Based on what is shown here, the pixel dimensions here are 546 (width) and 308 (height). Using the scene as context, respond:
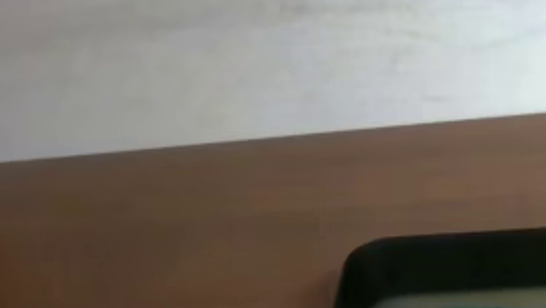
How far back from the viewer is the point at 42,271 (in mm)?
519

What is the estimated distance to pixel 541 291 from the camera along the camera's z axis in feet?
1.129

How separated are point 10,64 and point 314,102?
0.997 ft

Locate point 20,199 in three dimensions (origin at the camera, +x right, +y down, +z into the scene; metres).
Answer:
(-0.230, 0.045, 0.661)

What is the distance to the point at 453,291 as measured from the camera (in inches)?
14.26

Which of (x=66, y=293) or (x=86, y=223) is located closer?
(x=66, y=293)

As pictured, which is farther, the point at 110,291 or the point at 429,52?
the point at 429,52

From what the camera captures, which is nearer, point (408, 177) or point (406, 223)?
point (406, 223)

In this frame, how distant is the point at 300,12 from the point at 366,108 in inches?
4.21

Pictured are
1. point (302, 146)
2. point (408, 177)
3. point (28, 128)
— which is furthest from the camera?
point (28, 128)

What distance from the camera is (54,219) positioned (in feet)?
1.975

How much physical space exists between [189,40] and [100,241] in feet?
0.697

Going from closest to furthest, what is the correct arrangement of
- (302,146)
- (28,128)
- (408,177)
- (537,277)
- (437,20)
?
(537,277)
(408,177)
(437,20)
(302,146)
(28,128)

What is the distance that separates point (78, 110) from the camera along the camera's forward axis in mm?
714

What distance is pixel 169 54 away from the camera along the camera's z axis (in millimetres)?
659

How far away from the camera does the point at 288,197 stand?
1.763ft

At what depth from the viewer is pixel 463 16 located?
1.859 ft

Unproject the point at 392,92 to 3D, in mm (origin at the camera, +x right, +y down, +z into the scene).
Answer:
(115, -59, 615)

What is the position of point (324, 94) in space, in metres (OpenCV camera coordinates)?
(0.052, -0.057, 0.635)

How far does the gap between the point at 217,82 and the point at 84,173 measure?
0.526 ft

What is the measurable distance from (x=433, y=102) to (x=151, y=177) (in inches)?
10.81

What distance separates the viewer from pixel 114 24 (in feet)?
2.170

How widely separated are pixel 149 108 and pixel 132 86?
0.086ft
